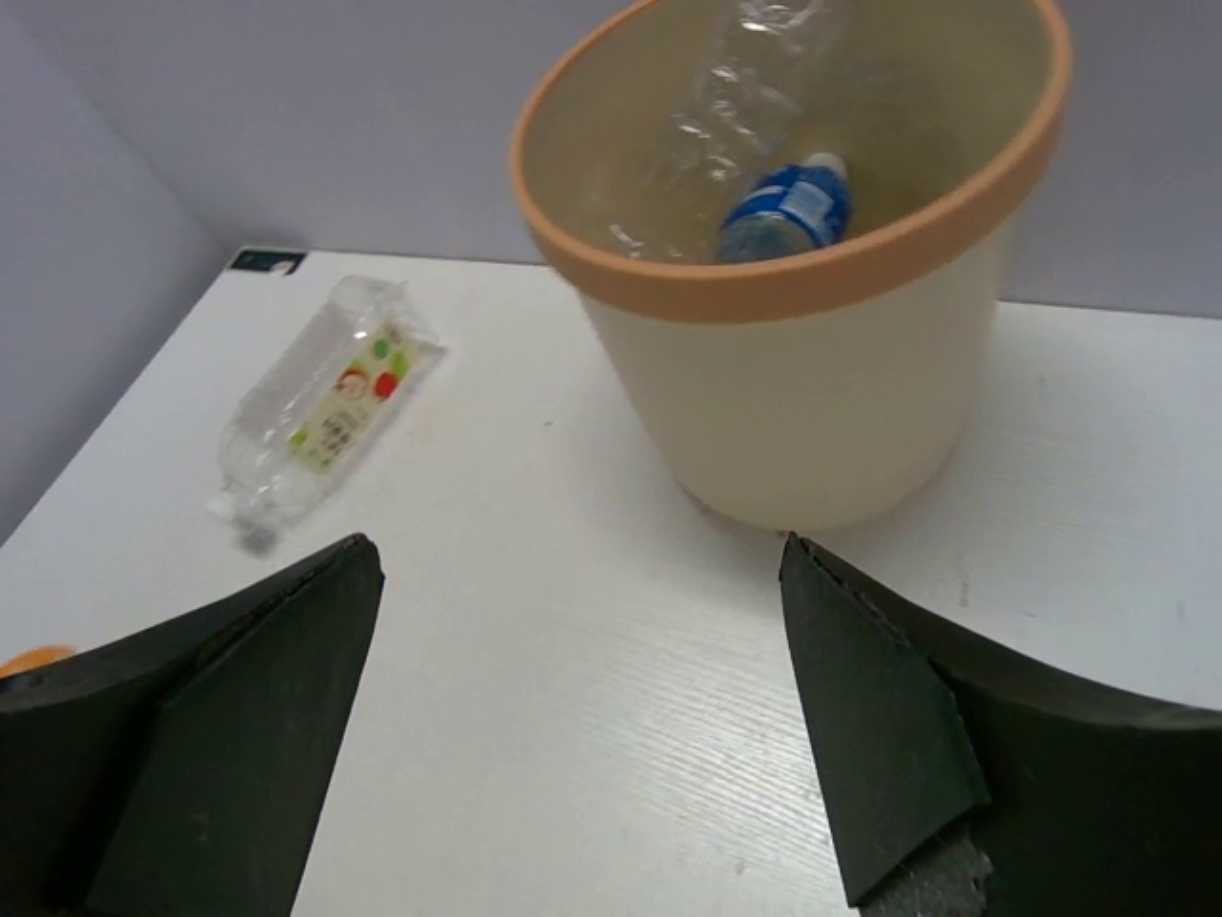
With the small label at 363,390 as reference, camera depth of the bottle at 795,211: closer.
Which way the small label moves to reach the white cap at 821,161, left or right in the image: right.
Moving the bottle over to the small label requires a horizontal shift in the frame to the left.
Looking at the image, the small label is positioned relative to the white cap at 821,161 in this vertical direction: down.
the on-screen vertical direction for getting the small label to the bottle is up
